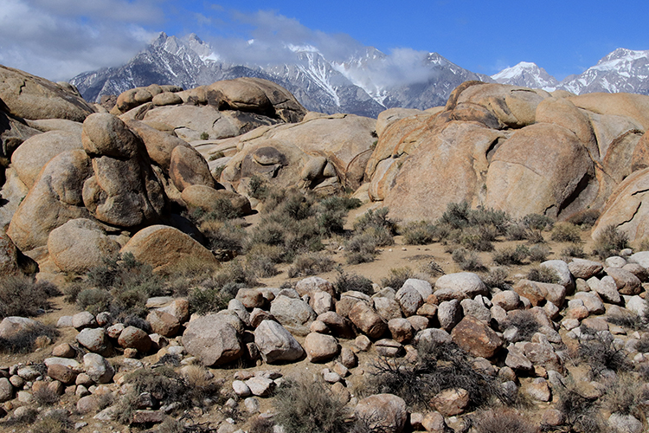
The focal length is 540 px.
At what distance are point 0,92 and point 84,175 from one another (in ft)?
30.4

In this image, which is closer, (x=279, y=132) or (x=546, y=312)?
(x=546, y=312)

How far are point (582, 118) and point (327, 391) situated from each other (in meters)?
11.2

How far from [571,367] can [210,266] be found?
6.16 m

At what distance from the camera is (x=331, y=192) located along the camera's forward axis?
18.4 meters

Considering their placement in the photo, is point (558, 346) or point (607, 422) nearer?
point (607, 422)

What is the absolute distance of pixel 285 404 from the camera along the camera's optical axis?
5741mm

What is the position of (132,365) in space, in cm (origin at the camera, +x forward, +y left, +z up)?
(667, 230, -179)

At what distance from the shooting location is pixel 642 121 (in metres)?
14.2

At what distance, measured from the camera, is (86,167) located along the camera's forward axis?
35.2 ft

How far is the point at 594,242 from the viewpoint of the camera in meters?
10.5

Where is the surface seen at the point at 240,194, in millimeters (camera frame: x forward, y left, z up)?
(16727, 2590, 687)

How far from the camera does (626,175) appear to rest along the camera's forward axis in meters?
12.5

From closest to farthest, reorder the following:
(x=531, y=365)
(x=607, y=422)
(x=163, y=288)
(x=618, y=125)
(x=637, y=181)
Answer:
(x=607, y=422) < (x=531, y=365) < (x=163, y=288) < (x=637, y=181) < (x=618, y=125)

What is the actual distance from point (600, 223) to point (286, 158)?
11140 mm

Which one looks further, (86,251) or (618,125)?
(618,125)

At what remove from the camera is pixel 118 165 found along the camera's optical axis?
10.8 metres

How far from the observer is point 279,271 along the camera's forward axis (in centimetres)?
1007

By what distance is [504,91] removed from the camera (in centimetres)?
1637

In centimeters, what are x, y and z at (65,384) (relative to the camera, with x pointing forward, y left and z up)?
(623, 289, -188)

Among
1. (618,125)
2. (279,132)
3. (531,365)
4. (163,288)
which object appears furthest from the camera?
(279,132)

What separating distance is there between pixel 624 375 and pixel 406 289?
2966mm

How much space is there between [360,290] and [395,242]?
3.46m
